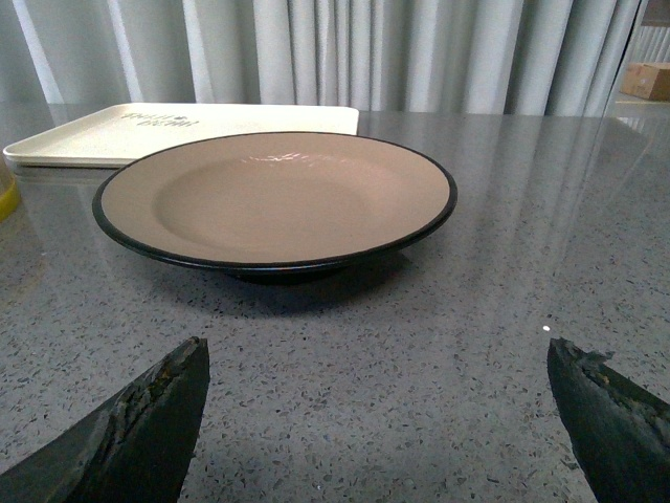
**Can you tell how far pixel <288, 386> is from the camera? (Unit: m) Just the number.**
0.183

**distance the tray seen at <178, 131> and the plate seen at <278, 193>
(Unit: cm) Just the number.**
30.3

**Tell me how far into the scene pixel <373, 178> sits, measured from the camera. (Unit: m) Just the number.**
0.314

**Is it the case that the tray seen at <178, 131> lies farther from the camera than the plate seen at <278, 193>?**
yes

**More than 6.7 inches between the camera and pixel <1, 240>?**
yes

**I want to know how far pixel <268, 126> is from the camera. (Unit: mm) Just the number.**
575

